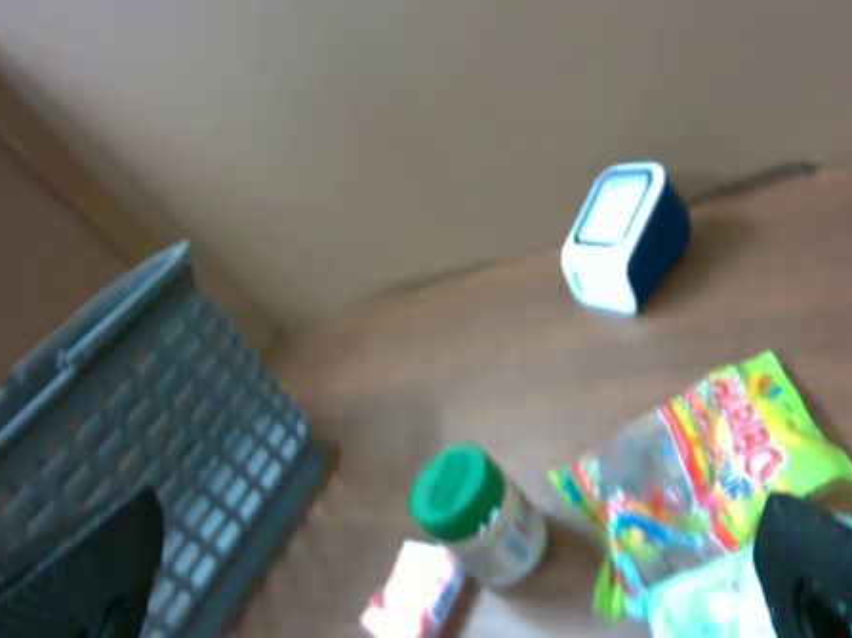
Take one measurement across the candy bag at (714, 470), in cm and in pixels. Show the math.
True size ≈ 14.0 cm
Opposite edges: (605, 537), (806, 414)
Size in pixels = √((806 - 605)² + (537 - 414)²) = 236 px
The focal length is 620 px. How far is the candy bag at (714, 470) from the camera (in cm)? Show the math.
Depth = focal length · true size / size in pixels = 620 · 14.0 / 236 = 36.8 cm
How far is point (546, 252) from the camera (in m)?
0.77
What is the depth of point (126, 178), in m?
1.02
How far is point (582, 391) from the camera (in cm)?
53.5
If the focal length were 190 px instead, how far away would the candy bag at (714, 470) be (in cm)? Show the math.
Depth = focal length · true size / size in pixels = 190 · 14.0 / 236 = 11.3 cm
